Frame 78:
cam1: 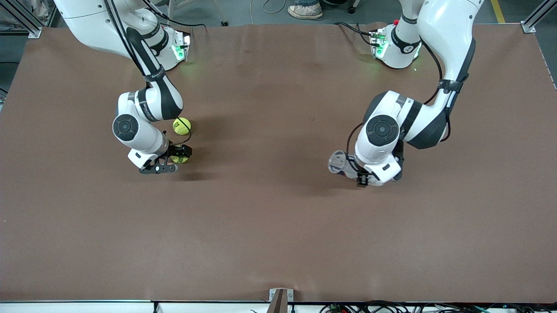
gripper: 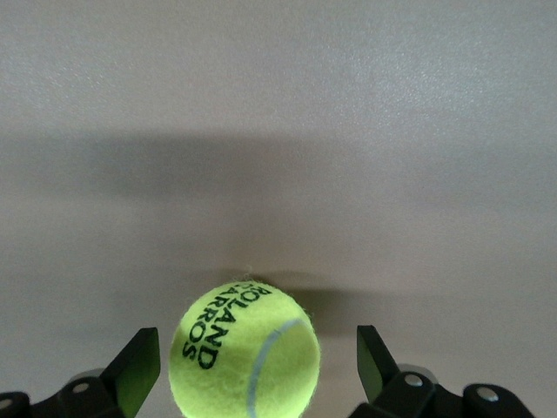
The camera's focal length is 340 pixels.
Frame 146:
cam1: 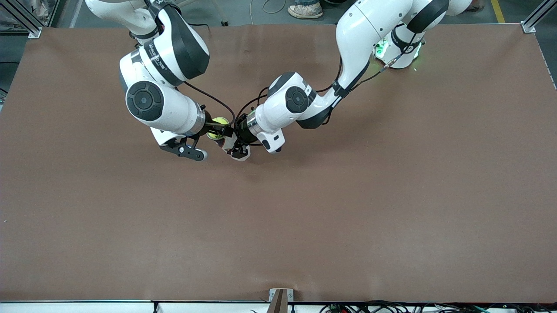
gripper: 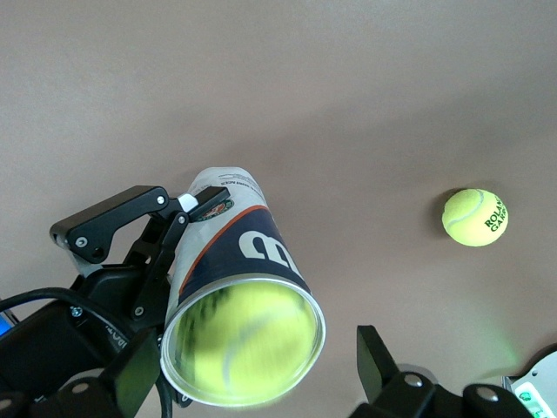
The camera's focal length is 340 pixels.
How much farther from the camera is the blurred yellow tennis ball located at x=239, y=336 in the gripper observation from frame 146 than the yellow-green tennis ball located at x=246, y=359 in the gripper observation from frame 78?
0.083 meters
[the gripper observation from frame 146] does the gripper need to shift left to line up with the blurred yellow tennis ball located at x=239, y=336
yes
